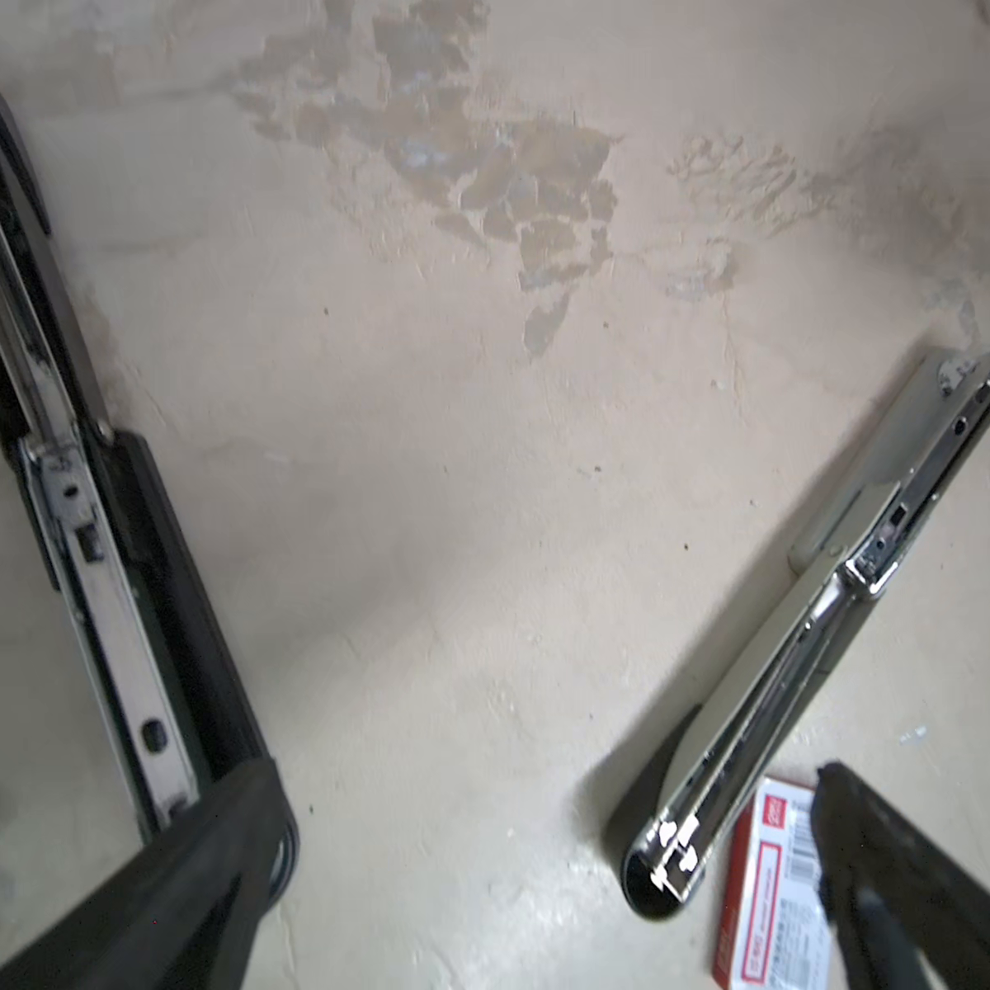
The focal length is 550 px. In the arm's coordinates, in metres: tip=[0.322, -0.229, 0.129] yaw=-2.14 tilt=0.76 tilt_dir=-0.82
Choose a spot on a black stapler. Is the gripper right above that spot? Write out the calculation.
Black stapler: at (63, 479)
Where the gripper would land: (465, 713)
Gap right in the image ≈ -0.122 m
Gap up in the image ≈ 0.067 m
Image right, in the arm's axes = (cos(yaw), sin(yaw)) = (cos(-2.14), sin(-2.14)) = (-0.539, -0.842)
Image up, in the arm's axes = (-sin(yaw), cos(yaw)) = (0.842, -0.539)
Move = gap right × image right + gap up × image up = -0.122 × (-0.539, -0.842) + 0.067 × (0.842, -0.539) = (0.122, 0.067) m
Goal = tip + move = (0.322, -0.229) + (0.122, 0.067) = (0.444, -0.162) m
Length of the move = √(0.122² + 0.067²) = 0.139 m
Lined up (within 0.02 m)? 0.139 ≥ 0.02, so no
